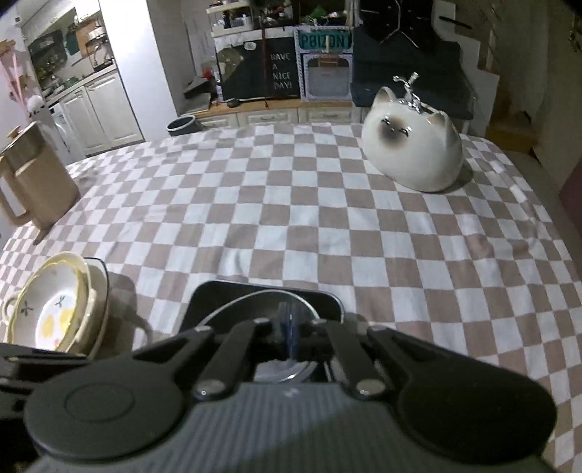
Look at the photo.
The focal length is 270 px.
Q: the camera and the checkered tablecloth at 291,204 less than 20 cm apart?
(A) No (B) Yes
A: A
Q: How far is pixel 225,139 from me, looking through this camera?
(A) 12.8 cm (B) 25.7 cm (C) 51.6 cm
A: C
Q: How far are the checkered tablecloth at 291,204 and pixel 169,220 from each other?
(A) 38.8 cm (B) 18.5 cm (C) 8.8 cm (D) 81.3 cm
A: B
Q: What's the range from the camera to pixel 457,200?
(A) 156.2 cm (B) 74.4 cm (C) 35.4 cm (D) 16.9 cm
A: C
